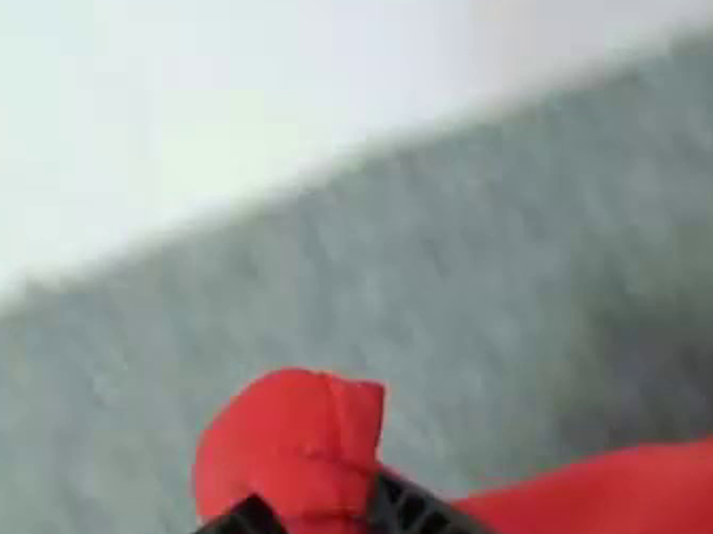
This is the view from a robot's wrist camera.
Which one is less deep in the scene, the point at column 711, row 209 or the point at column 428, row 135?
The point at column 711, row 209.
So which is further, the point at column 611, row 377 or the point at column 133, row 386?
The point at column 133, row 386.
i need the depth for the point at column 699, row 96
Around 12.2 inches.
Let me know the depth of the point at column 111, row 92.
Around 12.8 inches.
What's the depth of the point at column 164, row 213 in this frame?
Around 14.5 inches.
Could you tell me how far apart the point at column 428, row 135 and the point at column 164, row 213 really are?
Around 4.1 inches.
